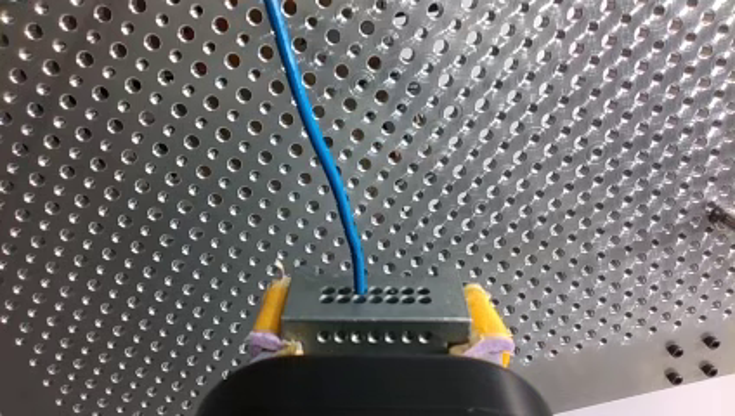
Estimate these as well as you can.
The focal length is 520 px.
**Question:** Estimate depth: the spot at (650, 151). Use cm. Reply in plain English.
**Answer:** The camera is separated from the spot at (650, 151) by 34.1 cm.

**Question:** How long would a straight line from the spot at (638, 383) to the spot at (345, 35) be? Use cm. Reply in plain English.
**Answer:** The spot at (638, 383) and the spot at (345, 35) sit about 36.0 cm from each other.

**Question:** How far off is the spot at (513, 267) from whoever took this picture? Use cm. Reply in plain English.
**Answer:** The depth of the spot at (513, 267) is 37.2 cm.

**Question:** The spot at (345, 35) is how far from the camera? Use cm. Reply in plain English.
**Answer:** The range from the camera to the spot at (345, 35) is 29.6 cm.

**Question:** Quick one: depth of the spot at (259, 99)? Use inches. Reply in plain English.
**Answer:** The camera is separated from the spot at (259, 99) by 12.1 in.

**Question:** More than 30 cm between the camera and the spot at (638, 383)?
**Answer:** yes

